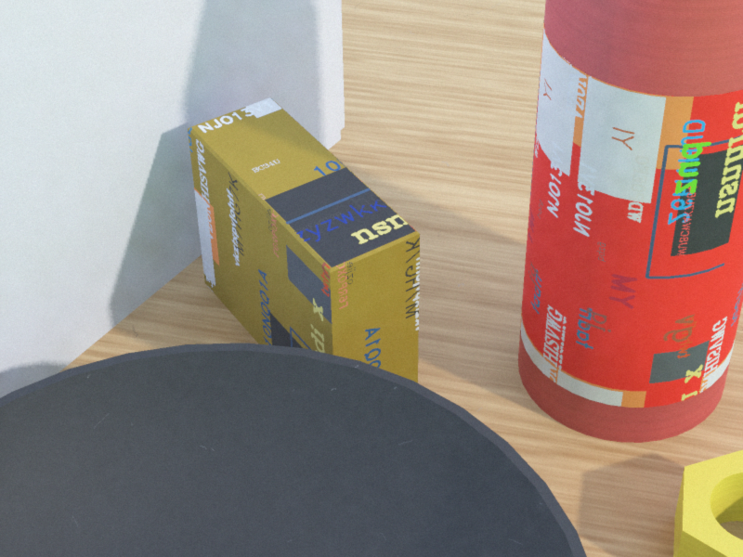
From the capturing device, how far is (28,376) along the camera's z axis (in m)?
0.442

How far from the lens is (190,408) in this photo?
1.311ft

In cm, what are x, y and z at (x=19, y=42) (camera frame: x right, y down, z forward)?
(-9.3, -6.2, 38.4)

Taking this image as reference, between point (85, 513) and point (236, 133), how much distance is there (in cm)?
12.3

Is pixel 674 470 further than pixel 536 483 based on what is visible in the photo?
Yes

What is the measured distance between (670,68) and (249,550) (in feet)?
0.552

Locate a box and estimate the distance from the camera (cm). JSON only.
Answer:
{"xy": [303, 242], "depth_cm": 40.0}

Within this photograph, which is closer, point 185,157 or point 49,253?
point 49,253

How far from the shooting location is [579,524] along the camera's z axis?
40.6 cm

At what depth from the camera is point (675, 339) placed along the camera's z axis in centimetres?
40.2

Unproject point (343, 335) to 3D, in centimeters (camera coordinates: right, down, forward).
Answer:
(-0.8, 1.6, 40.9)

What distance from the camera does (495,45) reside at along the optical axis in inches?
23.37

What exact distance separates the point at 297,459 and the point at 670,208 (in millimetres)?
120

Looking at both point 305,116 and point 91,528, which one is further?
point 305,116

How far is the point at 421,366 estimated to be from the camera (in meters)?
0.454

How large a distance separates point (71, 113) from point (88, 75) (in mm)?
12

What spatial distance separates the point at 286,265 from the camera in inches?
16.38

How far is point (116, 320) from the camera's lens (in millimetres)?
469
